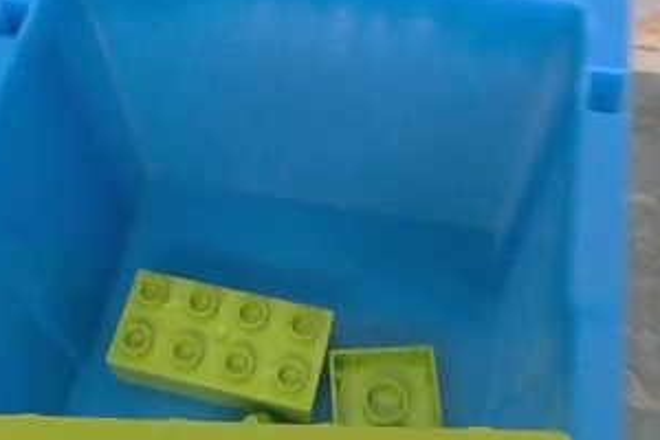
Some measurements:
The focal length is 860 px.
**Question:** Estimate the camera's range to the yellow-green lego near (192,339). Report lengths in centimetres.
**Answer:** 25.9

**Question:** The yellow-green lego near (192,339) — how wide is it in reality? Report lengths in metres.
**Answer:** 0.033

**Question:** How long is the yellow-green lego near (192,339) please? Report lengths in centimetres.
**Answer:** 6.3

